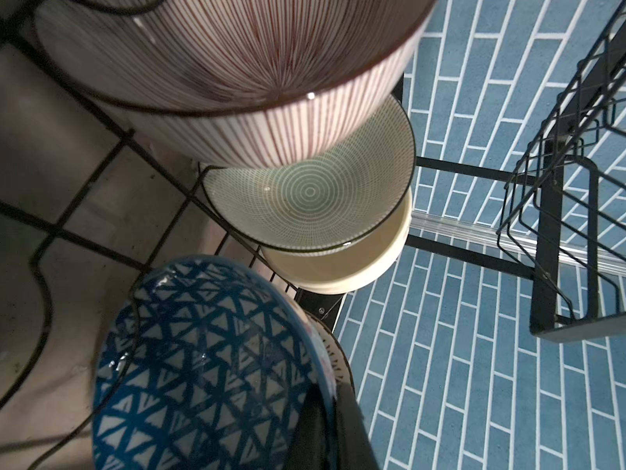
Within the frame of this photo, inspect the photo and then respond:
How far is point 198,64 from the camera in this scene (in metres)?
0.114

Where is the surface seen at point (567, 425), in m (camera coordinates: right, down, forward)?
(0.476, 0.333, 0.456)

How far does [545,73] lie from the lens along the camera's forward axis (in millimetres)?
408

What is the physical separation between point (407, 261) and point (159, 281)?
2.216 feet

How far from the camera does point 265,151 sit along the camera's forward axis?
0.230 ft

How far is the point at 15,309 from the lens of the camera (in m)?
0.100

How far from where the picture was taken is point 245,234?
0.123 m

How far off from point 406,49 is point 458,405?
25.05 inches

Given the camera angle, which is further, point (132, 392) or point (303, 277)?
point (303, 277)

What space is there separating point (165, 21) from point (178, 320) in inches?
4.54

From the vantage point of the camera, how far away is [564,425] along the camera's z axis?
45.7cm

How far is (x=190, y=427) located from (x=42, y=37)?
14.4cm

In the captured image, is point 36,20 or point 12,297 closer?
point 36,20

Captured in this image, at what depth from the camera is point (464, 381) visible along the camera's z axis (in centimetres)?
52.9

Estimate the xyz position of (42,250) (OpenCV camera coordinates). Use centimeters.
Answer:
(-9.9, 0.6, 10.2)

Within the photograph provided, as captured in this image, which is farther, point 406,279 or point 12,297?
point 406,279

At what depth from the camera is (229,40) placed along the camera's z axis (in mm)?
118
